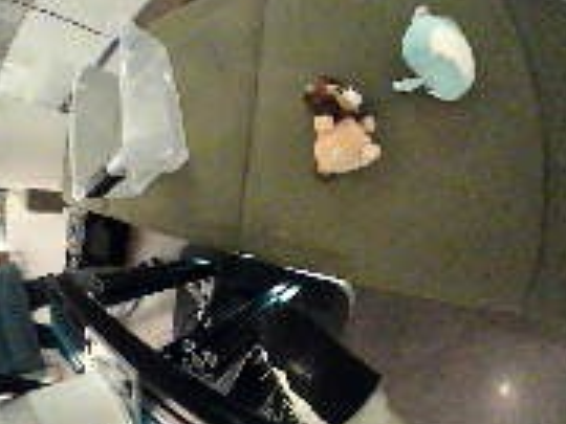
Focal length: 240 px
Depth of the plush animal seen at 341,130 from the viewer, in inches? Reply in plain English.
In this image, the depth of the plush animal seen at 341,130 is roughly 13.0 in.

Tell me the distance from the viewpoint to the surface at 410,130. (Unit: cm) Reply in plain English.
The distance between the lens and the surface at 410,130 is 36.3 cm.

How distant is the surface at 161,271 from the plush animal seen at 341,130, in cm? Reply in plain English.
Going straight from the plush animal seen at 341,130 to the surface at 161,271 covers 42.6 cm.

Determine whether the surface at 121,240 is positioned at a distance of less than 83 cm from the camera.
No

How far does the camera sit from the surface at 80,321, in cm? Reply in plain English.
The z-distance from the camera to the surface at 80,321 is 26.7 cm.

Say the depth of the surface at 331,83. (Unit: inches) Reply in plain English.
The distance between the lens and the surface at 331,83 is 13.5 in.

